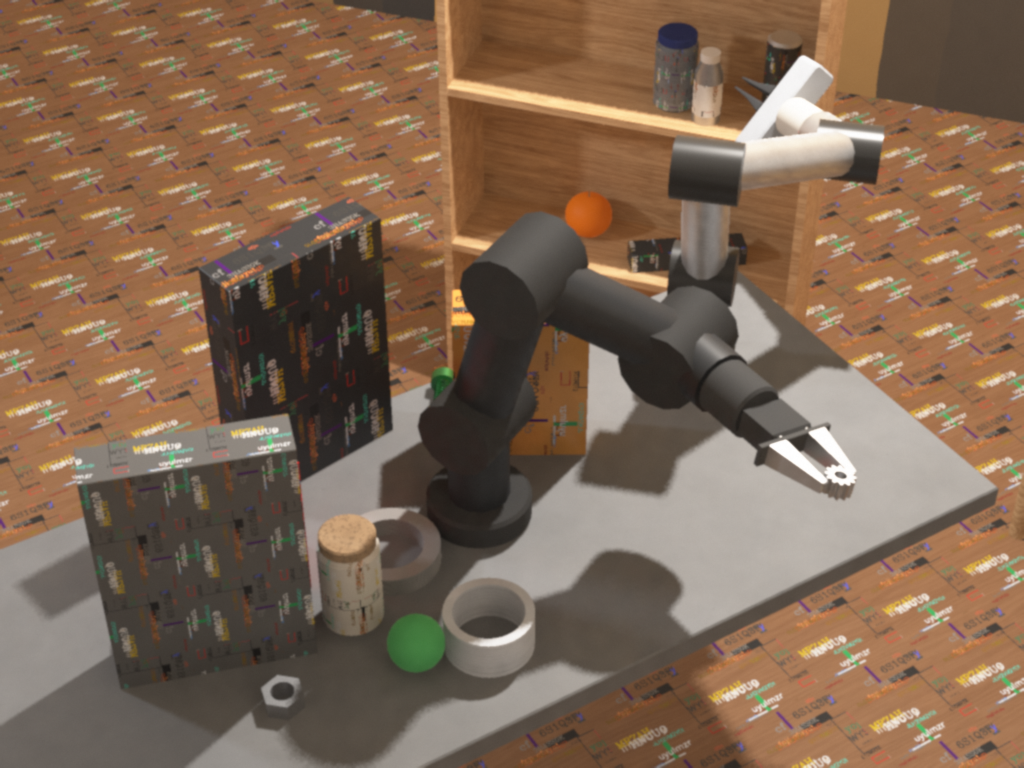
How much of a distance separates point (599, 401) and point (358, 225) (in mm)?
413

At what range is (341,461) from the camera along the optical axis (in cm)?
210.8

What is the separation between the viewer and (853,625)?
2.831m

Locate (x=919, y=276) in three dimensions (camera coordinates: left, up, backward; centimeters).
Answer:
(-79.5, 21.0, -353.0)

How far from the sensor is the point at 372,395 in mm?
2091

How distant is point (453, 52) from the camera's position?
2.873 metres

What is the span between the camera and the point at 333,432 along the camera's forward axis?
6.812 feet

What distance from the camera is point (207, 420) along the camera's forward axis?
3.207 metres

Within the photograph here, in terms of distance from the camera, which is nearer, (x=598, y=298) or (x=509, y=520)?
(x=598, y=298)

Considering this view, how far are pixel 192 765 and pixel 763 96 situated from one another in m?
1.482

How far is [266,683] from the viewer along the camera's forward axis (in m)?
1.850

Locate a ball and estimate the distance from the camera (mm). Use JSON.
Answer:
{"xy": [416, 643], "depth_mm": 1823}

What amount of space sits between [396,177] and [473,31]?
34.82 inches

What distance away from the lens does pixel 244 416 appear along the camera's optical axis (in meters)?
1.963

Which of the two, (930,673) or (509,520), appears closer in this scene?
(509,520)

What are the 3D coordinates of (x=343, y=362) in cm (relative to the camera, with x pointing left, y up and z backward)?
(18.9, 2.4, -202.8)

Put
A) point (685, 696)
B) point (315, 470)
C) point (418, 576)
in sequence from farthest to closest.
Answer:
point (685, 696)
point (315, 470)
point (418, 576)

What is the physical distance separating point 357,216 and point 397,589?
404mm
